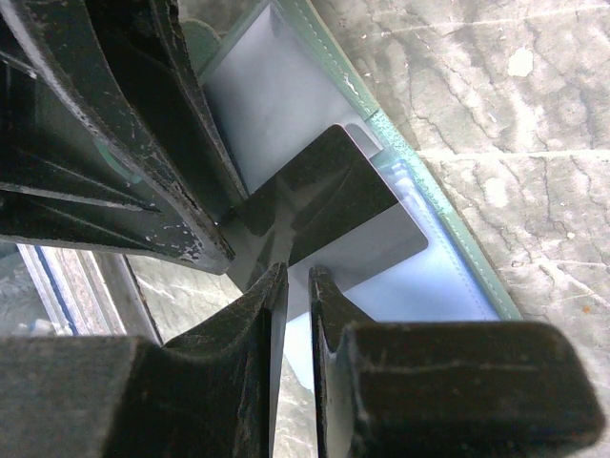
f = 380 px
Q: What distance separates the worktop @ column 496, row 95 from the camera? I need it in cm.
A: About 11.7 centimeters
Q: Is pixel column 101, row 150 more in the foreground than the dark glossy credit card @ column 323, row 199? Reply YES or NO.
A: YES
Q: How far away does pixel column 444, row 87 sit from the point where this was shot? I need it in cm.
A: About 12.3 centimeters
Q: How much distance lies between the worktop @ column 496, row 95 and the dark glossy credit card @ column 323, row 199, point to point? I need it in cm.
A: About 6.8 centimeters
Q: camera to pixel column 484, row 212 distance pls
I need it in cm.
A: About 12.7 centimeters
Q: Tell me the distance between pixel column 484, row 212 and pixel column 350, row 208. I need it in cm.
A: About 4.6 centimeters
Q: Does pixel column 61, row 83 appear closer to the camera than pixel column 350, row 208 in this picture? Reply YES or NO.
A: YES
